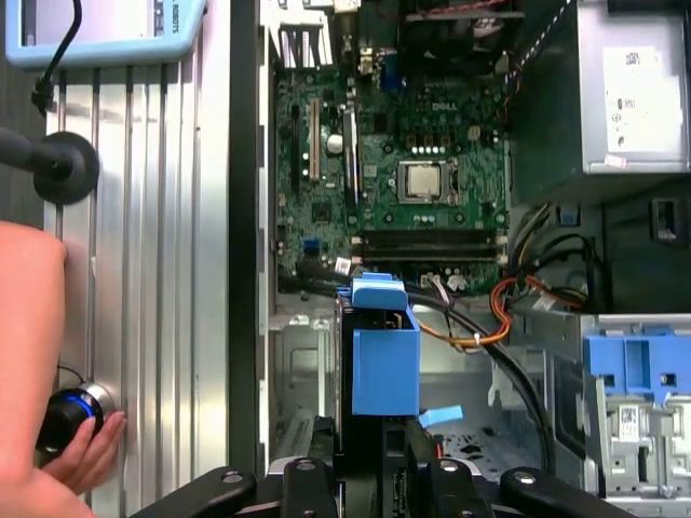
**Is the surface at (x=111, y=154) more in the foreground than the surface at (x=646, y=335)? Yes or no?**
No

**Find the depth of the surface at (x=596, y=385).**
27.1 centimetres

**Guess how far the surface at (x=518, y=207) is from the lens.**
46.0 centimetres

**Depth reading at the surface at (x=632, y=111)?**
31.1 centimetres

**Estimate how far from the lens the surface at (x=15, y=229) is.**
42.9 centimetres

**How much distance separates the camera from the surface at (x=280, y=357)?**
46.5 centimetres

